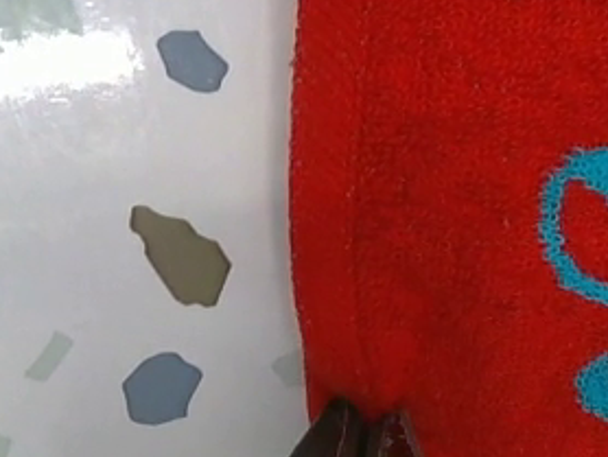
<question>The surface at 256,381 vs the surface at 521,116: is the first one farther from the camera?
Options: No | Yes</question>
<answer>Yes</answer>
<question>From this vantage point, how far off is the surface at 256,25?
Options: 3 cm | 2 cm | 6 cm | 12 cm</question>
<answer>12 cm</answer>
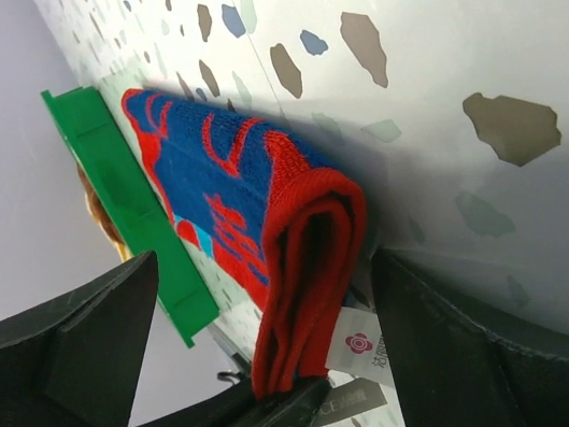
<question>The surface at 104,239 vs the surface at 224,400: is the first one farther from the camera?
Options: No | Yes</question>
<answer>Yes</answer>
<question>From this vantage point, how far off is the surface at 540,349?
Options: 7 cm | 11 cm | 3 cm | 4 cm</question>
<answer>7 cm</answer>
